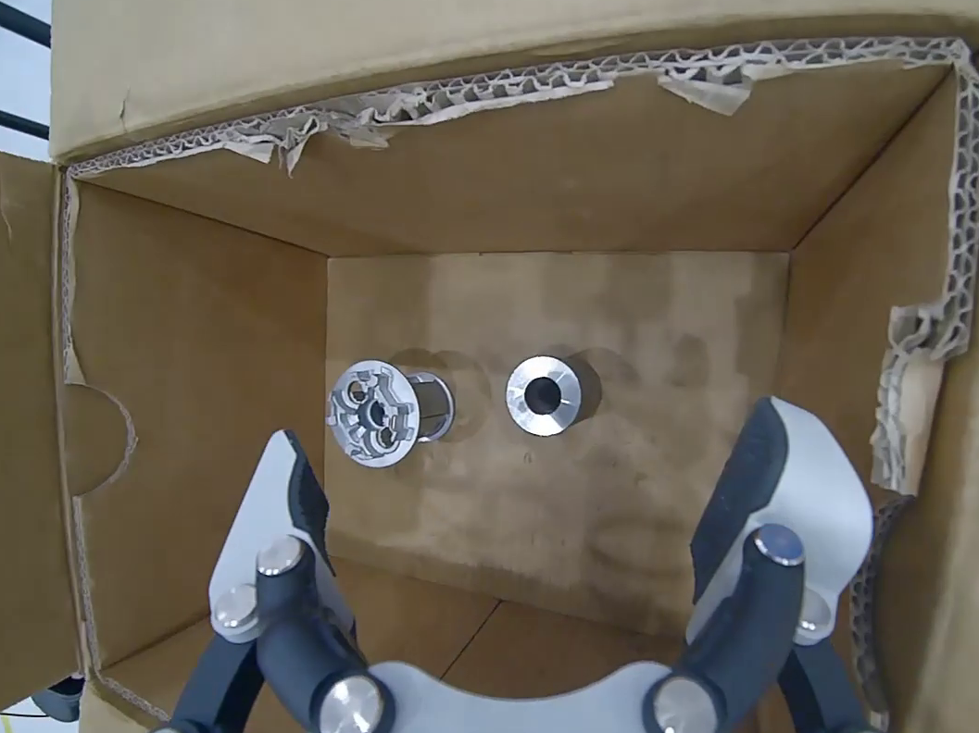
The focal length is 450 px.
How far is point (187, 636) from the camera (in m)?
0.225
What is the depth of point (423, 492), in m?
0.298
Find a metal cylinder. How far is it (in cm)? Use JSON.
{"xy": [382, 411], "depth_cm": 24.1}
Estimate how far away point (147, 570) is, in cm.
21.2
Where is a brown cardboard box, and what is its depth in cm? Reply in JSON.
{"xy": [757, 244], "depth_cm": 21.6}
